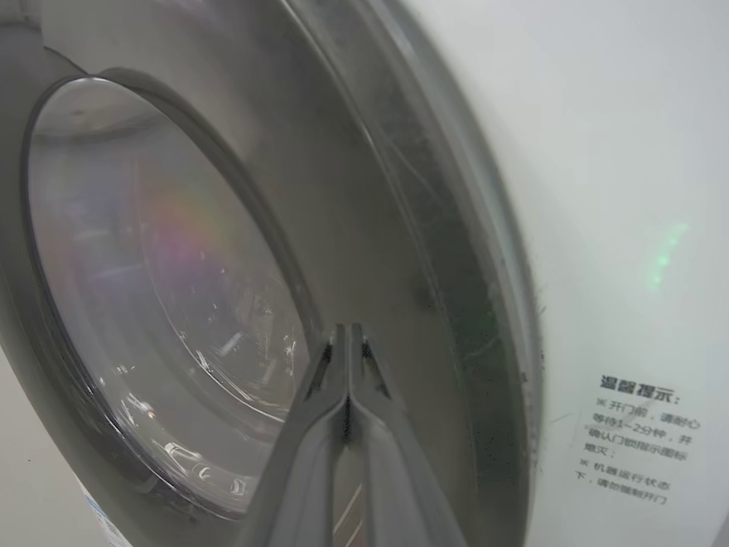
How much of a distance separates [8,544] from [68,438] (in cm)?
49.6

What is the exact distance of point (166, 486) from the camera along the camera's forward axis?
310 mm

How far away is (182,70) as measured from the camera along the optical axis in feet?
0.395

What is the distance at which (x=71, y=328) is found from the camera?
11.59 inches

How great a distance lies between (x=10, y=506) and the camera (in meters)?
0.627

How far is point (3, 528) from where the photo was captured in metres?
0.588

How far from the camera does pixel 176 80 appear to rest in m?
0.125

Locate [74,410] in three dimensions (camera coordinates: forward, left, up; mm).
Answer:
(299, 231, -109)

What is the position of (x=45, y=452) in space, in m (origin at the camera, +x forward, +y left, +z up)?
(0.732, 0.626, -0.352)

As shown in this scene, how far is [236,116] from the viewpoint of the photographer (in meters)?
0.118

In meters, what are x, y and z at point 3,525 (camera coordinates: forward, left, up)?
(0.593, 0.589, -0.413)

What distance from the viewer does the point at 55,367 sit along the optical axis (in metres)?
0.290

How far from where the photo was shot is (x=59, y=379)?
0.293 meters
